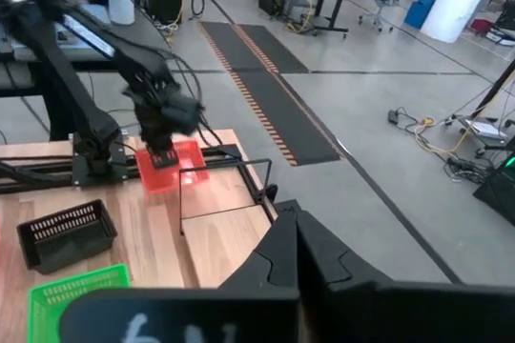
Test: the black basket at x=70, y=234 width greater than 20 centimeters?
=> no
Next, the distance between the black basket at x=70, y=234 and the green basket at x=51, y=295. (Unit: cm)
=> The distance is about 14.0 centimeters.
Which has the larger depth value, the green basket at x=51, y=295 or the black basket at x=70, y=234?
=> It would be the black basket.
Estimate the distance from the camera to the red-orange basket at x=161, y=182. (Unit: cm)
=> I'd estimate 72.0 centimeters.
